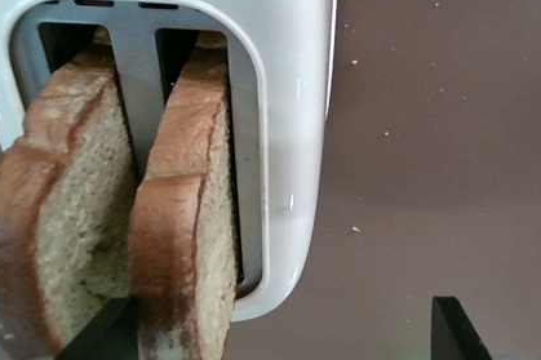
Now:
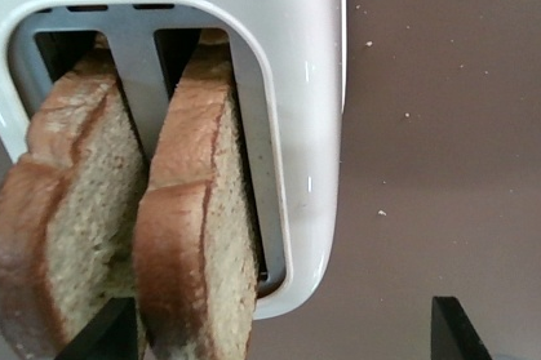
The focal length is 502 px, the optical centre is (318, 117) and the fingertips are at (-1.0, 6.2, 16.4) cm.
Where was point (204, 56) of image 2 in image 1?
[202, 57]
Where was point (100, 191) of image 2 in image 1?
[90, 180]
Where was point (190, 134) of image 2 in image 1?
[188, 129]
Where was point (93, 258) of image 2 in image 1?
[78, 245]
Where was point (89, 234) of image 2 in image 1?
[77, 220]
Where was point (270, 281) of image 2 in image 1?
[246, 284]
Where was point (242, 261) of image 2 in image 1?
[225, 258]
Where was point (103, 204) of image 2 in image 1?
[92, 193]
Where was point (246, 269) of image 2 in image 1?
[228, 267]
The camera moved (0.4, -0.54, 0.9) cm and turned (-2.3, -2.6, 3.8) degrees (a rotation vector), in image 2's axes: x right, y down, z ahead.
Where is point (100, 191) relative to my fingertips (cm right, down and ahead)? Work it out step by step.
Match in image 1: (90, 180)
Lens distortion: small
Corrected for the turn = (90, 180) rotated by (2.3, 2.6, -3.8) degrees = (122, 172)
Disparity in x = 122 - 100 = 22 px
Pixels from centre = 122 - 318 = -196 px
Depth = (focal length · move right - pixels from centre · move ahead) / disparity = (502 · 0.4 - (-196) · 0.9) / 22 = (200.8 - (-176.4)) / 22 = 377.2 / 22 = 17.1 cm
Right of the camera = (x - centre x) · depth / focal length = (100 - 318) · 17.1 / 502 = -7.4 cm
Down from the camera = (y - centre y) · depth / focal length = (191 - 117) · 17.1 / 502 = 2.5 cm
From the fingertips = (right, down, depth) - fingertips = (-7.4, 2.5, 17.1) - (-1.0, 6.2, 16.4) = (-6.4, -3.7, 0.7) cm
If I closed now, would that point be between the fingertips? no
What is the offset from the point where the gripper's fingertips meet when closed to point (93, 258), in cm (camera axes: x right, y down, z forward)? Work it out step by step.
Match in image 1: (78, 245)
Lens distortion: small
Corrected for the turn = (78, 245) rotated by (2.3, 2.6, -3.8) degrees = (116, 236)
Disparity in x = 116 - 93 = 23 px
Pixels from centre = 116 - 318 = -202 px
Depth = (focal length · move right - pixels from centre · move ahead) / disparity = (502 · 0.4 - (-202) · 0.9) / 23 = (200.8 - (-181.8)) / 23 = 382.6 / 23 = 16.6 cm
Right of the camera = (x - centre x) · depth / focal length = (93 - 318) · 16.6 / 502 = -7.4 cm
Down from the camera = (y - centre y) · depth / focal length = (258 - 117) · 16.6 / 502 = 4.7 cm
From the fingertips = (right, down, depth) - fingertips = (-7.4, 4.7, 16.6) - (-1.0, 6.2, 16.4) = (-6.4, -1.5, 0.2) cm
If I closed now, would that point be between the fingertips? no
